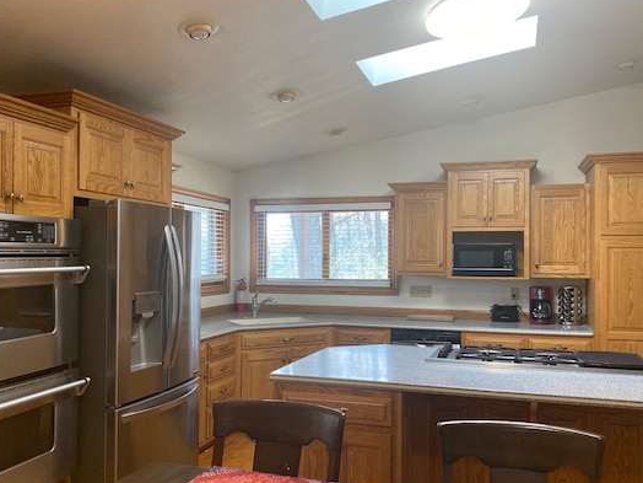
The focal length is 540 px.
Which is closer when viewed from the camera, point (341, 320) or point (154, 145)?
point (154, 145)

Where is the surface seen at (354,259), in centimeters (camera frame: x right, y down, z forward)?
(30, 17, 502)

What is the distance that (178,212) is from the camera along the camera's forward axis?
2.98m

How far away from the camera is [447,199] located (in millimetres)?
4343

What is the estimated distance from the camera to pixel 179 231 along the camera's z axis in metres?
2.98

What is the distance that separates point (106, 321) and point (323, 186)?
2.86 m

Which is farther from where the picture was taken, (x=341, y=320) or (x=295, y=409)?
(x=341, y=320)

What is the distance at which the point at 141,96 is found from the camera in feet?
10.3

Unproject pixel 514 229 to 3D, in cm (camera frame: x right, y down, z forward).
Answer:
(149, -9, 413)

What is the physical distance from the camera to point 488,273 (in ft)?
13.8

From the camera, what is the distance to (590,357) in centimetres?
256

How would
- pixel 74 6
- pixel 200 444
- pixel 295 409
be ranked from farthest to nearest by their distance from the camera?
pixel 200 444 → pixel 74 6 → pixel 295 409

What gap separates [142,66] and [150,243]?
2.88ft

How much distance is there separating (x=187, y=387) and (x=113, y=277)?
826 millimetres

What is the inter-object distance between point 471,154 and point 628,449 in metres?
3.03

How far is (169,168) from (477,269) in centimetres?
244

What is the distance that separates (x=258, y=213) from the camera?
5.27 meters

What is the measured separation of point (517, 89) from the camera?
3999 mm

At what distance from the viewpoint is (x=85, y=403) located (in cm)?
257

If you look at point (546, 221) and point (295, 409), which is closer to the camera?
point (295, 409)

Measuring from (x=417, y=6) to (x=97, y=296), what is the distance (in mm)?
2015

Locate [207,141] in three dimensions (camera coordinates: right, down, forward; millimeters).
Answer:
(-864, -757, 4190)

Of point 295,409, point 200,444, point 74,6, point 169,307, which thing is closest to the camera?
point 295,409
